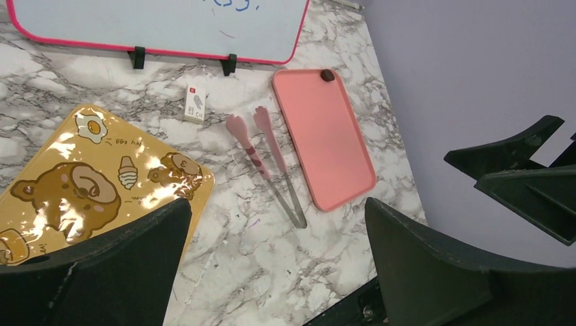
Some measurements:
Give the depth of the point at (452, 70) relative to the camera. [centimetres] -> 77.8 centimetres
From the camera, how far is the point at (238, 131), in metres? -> 0.488 metres
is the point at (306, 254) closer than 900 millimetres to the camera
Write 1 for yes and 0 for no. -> 1
